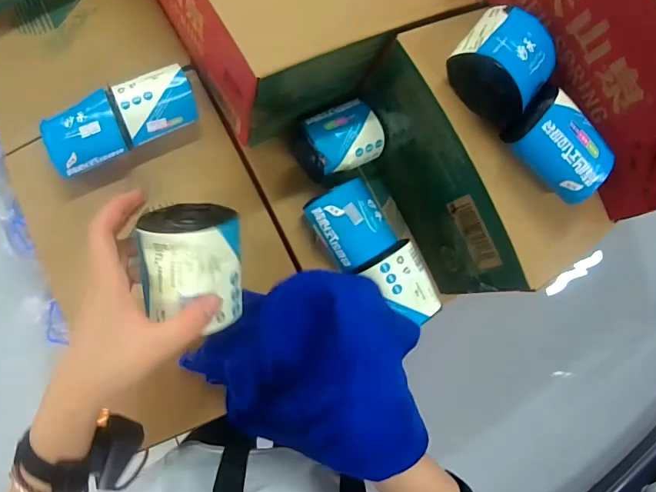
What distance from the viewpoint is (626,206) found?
411mm

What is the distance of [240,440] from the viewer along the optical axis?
505 millimetres

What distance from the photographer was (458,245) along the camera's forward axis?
49.0 centimetres

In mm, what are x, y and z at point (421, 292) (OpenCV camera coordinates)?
(99, 48, 492)

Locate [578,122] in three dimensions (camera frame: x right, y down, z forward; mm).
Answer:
(215, -102, 350)

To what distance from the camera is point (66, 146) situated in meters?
0.431

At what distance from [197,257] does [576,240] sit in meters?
0.352

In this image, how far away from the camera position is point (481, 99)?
15.16 inches

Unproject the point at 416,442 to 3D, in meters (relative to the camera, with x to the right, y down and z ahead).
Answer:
(0.068, 0.137, 0.313)

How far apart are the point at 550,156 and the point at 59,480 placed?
1.524ft

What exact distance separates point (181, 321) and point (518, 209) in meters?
0.301

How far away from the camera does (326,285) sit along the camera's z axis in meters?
0.338

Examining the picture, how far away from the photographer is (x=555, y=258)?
0.410 m

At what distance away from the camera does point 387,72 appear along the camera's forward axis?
0.456 m

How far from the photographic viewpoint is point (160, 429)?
47.0cm

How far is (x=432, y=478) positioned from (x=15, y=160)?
1.811 ft
